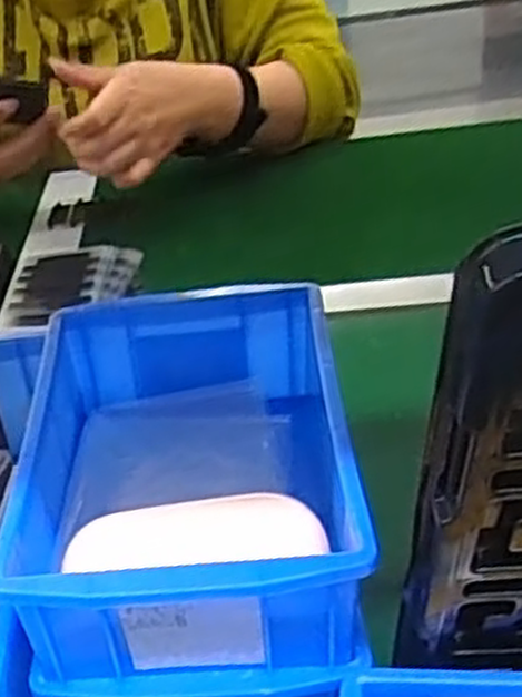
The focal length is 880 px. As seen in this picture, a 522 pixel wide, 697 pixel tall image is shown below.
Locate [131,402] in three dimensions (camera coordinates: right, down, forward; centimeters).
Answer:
(-6.8, 2.9, 46.1)

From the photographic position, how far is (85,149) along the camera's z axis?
0.747 m

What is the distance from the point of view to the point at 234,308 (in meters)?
0.449

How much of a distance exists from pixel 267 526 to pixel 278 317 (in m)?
0.135

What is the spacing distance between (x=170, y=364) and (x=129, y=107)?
0.357 meters

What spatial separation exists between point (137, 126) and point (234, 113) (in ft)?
0.346

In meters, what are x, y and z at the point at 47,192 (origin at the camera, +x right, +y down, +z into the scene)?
(-0.211, -0.148, 0.894)

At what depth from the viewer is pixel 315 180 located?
0.786 meters

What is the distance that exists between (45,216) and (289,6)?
30.0 centimetres

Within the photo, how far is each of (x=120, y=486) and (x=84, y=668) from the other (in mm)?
107

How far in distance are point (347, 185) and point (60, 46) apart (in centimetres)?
34.0

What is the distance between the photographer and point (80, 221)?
2.755 feet

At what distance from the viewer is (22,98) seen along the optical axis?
29.38 inches

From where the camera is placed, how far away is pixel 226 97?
807 millimetres

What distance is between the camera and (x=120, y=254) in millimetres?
747

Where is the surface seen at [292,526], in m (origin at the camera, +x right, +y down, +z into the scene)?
(0.012, 0.069, 0.340)

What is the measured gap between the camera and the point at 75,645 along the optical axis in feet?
1.003

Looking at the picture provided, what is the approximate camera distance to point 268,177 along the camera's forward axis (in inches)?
32.30
